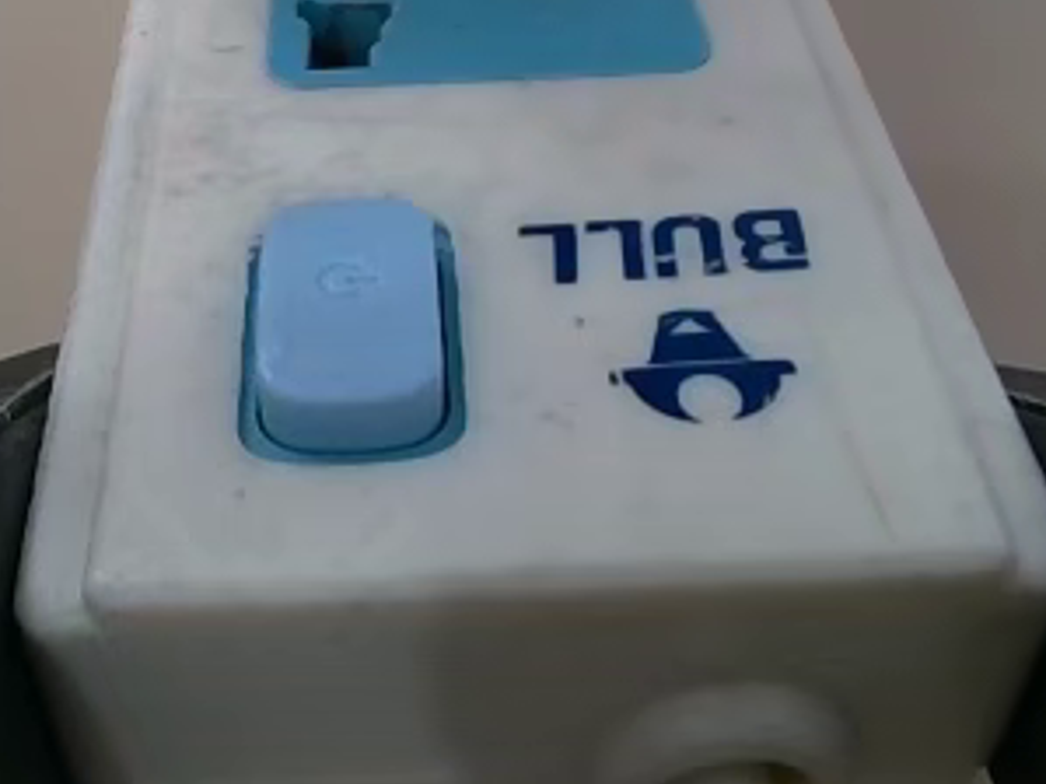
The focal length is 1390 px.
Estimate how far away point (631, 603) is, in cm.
6.8
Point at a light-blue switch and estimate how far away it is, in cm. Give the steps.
Pixel: (348, 299)
Edges: (253, 327), (442, 327)
Apparent size = 442 - 253 = 189 px
Physical size ~ 1.0 cm
Distance from the camera = focal length * physical size / apparent size = 1390 * 1.0 / 189 = 7.4 cm
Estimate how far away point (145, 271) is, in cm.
8.3
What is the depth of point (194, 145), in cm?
9.2
